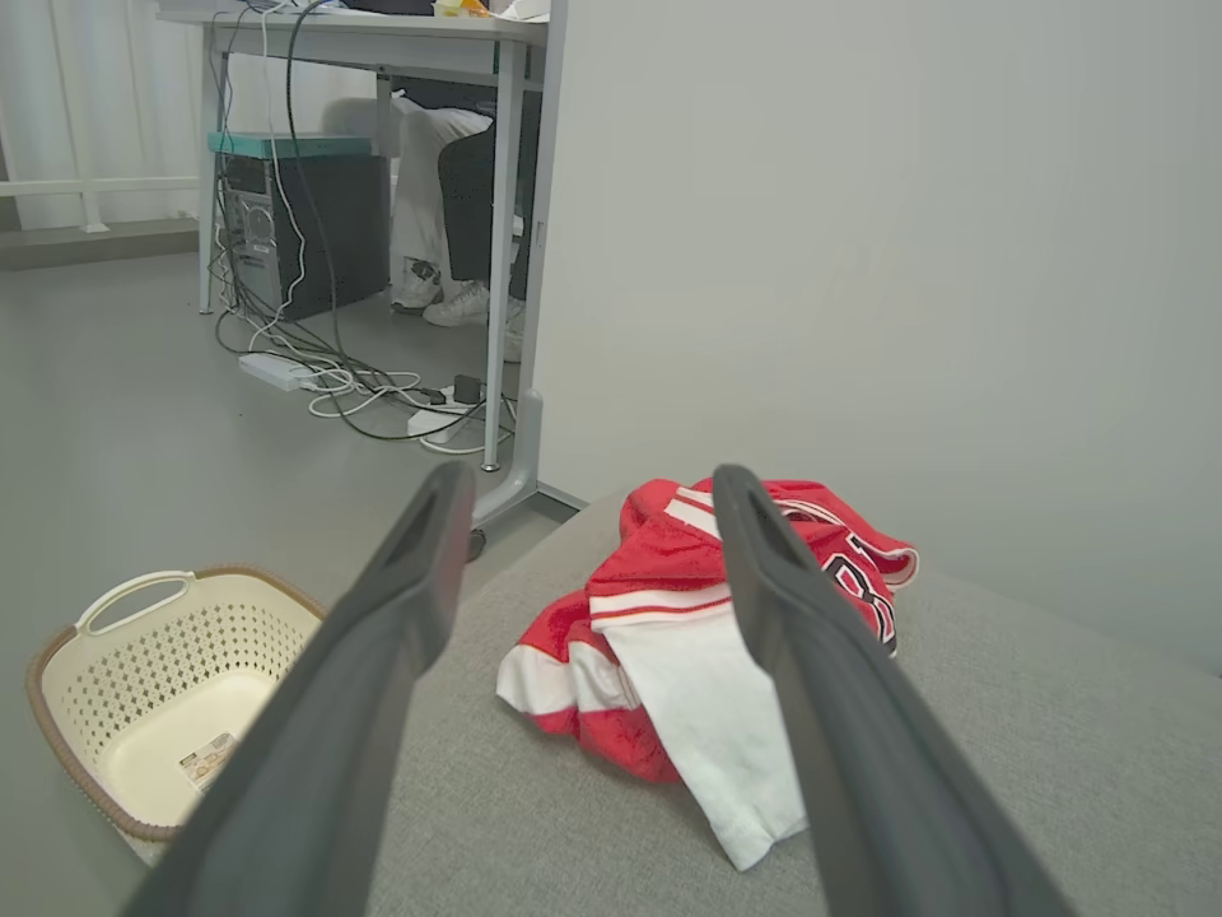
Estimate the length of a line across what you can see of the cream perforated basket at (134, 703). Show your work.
True span ≈ 25.6 cm
Opposite edges: (78, 785), (230, 567)
Span in the image = √((230 − 78)² + (785 − 567)²) = 266 px
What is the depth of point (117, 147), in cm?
230.9
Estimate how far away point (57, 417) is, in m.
1.387
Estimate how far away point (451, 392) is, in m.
1.626
